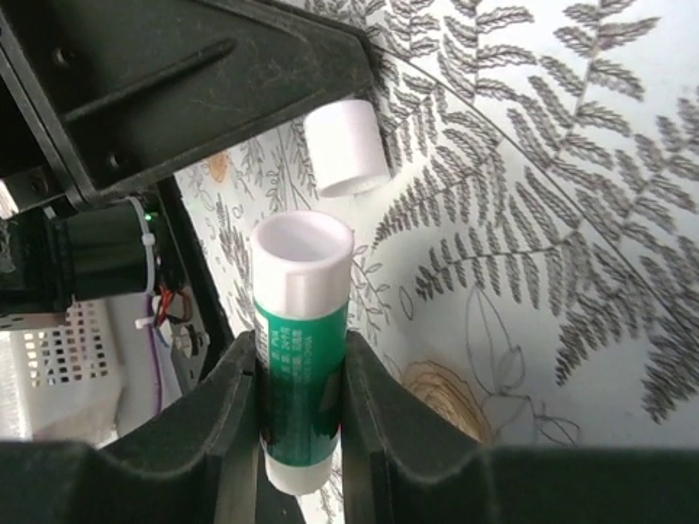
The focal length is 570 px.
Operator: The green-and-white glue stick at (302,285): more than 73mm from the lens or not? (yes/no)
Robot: yes
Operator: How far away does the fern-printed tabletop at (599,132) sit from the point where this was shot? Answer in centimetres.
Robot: Roughly 10.3cm from the viewpoint.
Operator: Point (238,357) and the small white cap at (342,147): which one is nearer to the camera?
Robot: point (238,357)
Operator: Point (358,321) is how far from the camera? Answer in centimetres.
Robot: Around 18.0cm.
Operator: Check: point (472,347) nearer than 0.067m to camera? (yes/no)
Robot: no
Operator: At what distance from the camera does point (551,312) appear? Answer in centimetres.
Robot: About 11.7cm.
